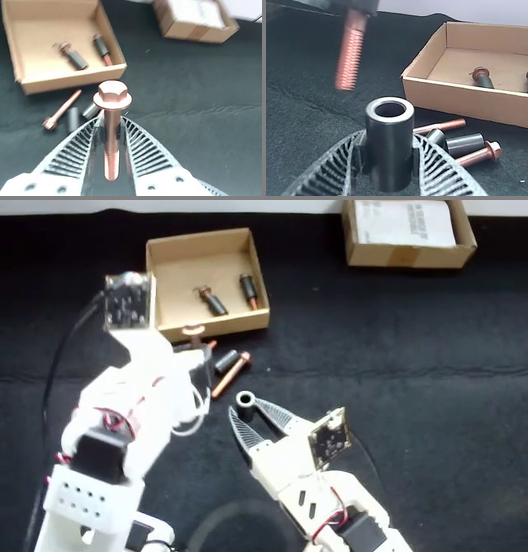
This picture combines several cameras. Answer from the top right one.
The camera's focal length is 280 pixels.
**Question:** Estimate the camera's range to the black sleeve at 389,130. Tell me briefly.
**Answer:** The camera is 112 millimeters from the black sleeve at 389,130.

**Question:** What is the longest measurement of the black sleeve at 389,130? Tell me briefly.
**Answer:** around 42 millimeters

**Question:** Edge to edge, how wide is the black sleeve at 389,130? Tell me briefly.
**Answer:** Looks like 19 millimeters.

